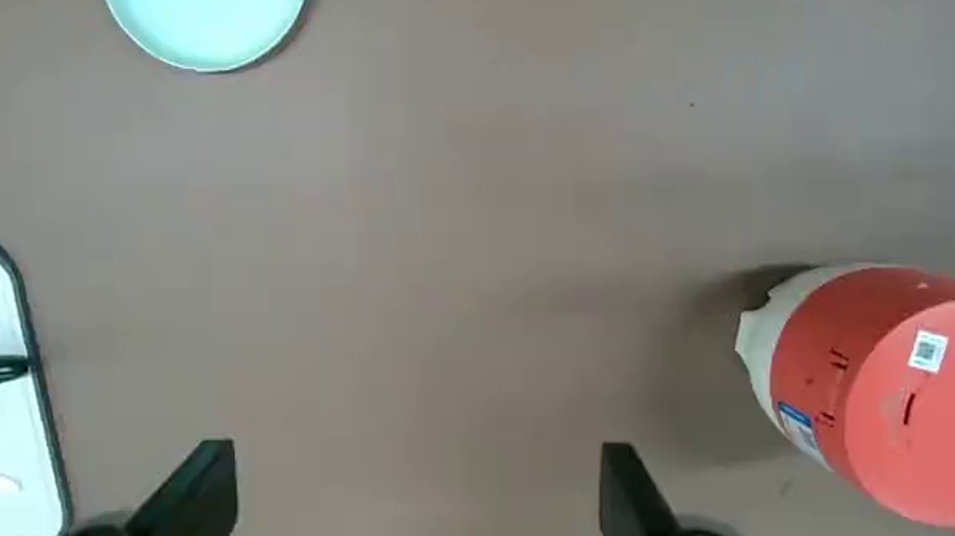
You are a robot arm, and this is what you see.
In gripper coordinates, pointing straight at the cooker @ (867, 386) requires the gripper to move down.
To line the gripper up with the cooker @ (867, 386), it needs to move 286 millimeters to the right.
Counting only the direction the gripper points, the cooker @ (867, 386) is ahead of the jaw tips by 260 millimeters.
